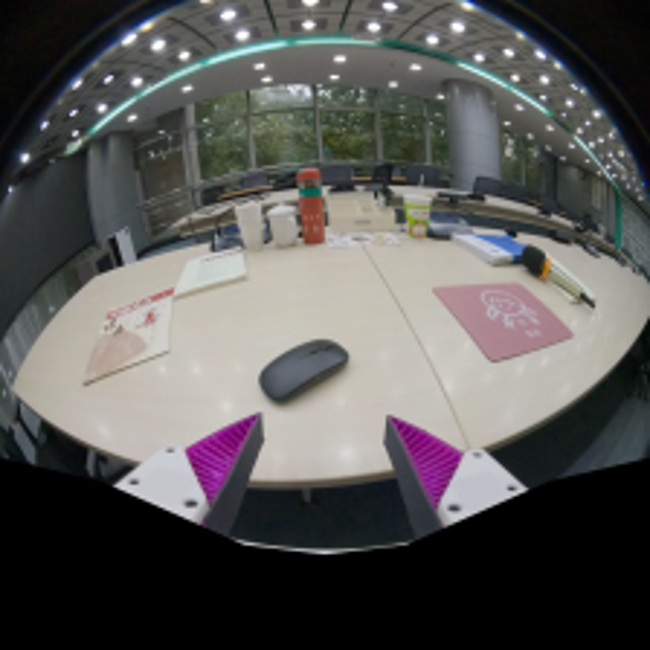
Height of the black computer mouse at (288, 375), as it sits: 2.5 centimetres.
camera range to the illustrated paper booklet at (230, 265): 60.8 centimetres.
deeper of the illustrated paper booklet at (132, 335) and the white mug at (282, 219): The white mug.
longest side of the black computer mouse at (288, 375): 9.7 centimetres.
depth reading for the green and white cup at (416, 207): 64.4 centimetres.
